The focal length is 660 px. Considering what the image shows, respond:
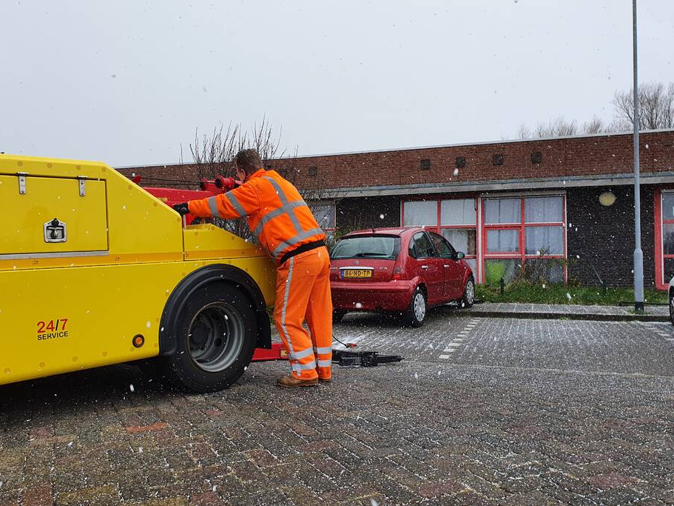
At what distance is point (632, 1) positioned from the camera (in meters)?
14.8

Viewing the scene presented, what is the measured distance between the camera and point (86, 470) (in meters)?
3.44

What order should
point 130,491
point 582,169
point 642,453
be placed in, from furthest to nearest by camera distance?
point 582,169, point 642,453, point 130,491

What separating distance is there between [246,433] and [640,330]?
27.8 ft

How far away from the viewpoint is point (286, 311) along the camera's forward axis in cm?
550

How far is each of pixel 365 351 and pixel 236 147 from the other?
7604 mm

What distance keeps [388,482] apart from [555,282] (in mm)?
17592

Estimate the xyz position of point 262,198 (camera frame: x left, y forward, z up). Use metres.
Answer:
(0.61, 5.38, 0.44)

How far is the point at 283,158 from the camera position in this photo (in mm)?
15912

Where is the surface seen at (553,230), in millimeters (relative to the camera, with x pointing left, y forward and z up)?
(-6499, 19953, 669)

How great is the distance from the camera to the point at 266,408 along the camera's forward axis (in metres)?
4.75

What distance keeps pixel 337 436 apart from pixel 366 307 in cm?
652

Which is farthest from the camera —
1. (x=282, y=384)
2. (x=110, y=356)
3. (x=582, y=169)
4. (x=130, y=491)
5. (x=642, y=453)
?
(x=582, y=169)

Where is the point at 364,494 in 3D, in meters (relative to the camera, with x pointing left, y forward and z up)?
(-0.13, 3.15, -1.15)

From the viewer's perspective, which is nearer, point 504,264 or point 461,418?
point 461,418

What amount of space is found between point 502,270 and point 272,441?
56.7ft

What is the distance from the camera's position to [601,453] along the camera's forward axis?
3.79 metres

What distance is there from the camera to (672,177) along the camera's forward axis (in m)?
18.2

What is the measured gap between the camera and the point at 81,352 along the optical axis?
4.31 meters

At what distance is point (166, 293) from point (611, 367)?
16.0ft

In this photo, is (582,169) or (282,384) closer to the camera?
(282,384)

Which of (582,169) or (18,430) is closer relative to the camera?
(18,430)

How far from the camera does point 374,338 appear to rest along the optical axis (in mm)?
9421
